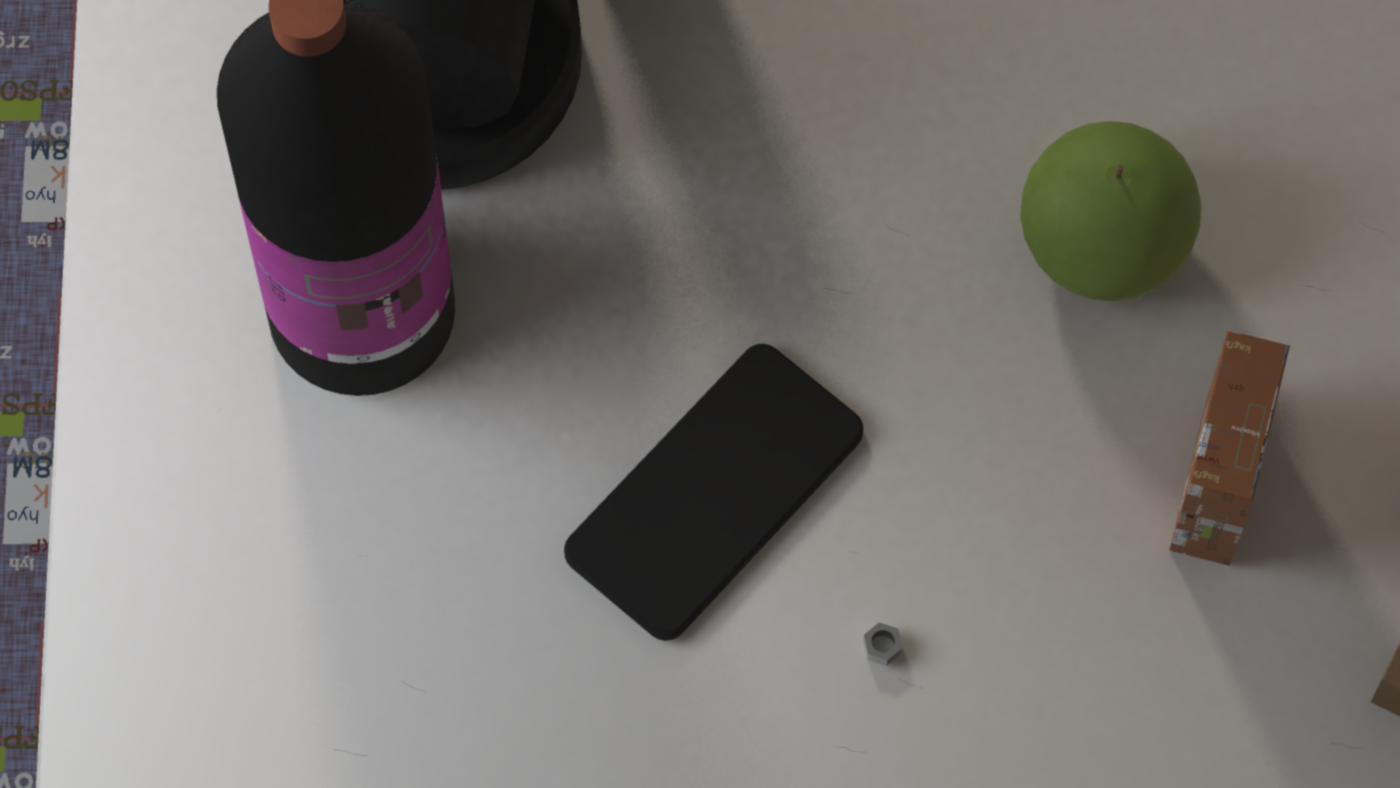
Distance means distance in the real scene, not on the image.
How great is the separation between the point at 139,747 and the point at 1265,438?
0.522 m

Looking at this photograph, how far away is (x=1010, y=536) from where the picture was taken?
1.943m

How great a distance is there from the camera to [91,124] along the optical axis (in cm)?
202.0

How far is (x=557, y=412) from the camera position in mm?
1965

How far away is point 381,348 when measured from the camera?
192.0cm

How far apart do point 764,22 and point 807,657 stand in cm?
32.3

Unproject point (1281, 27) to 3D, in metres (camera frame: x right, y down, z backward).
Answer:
(0.280, -0.177, -2.040)

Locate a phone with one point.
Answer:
(713, 491)

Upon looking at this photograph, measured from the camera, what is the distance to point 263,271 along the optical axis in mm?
1878

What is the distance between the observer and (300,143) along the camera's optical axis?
173.8 centimetres

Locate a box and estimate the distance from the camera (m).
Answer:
[1229,447], 1.867 m

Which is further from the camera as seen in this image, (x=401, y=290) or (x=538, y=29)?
(x=538, y=29)

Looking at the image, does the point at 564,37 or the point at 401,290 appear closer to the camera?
the point at 401,290

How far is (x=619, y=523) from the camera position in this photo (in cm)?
193.6

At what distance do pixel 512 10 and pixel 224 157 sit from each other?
0.621 feet

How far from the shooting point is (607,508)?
6.360ft

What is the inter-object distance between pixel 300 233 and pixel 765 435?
10.48 inches

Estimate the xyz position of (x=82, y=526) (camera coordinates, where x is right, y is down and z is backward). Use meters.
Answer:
(-0.284, 0.061, -1.944)
